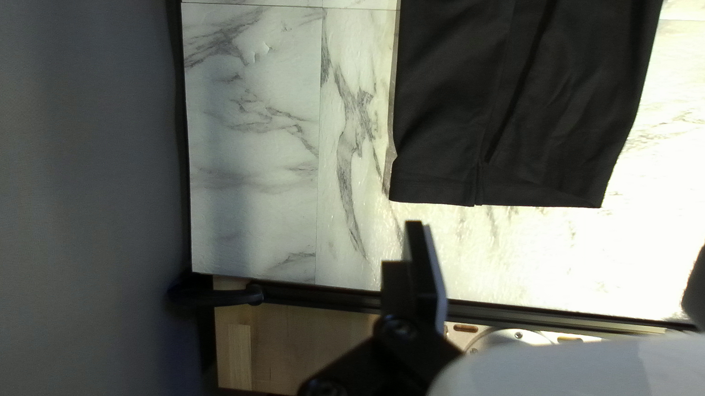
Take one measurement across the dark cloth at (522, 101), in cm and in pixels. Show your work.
True size ≈ 24.2 cm
Opposite edges: (394, 99), (637, 104)
Size in the image = √((637 - 394)² + (104 - 99)²) = 243 px
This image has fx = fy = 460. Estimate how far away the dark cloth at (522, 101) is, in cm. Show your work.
Distance from the camera = focal length × true size / size in the image = 460 × 24.2 / 243 = 45.8 cm
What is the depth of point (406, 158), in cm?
49.2
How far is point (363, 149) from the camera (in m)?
0.516
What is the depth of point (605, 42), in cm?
45.0
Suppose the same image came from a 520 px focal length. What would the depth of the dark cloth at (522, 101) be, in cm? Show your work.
Distance from the camera = focal length × true size / size in the image = 520 × 24.2 / 243 = 51.8 cm
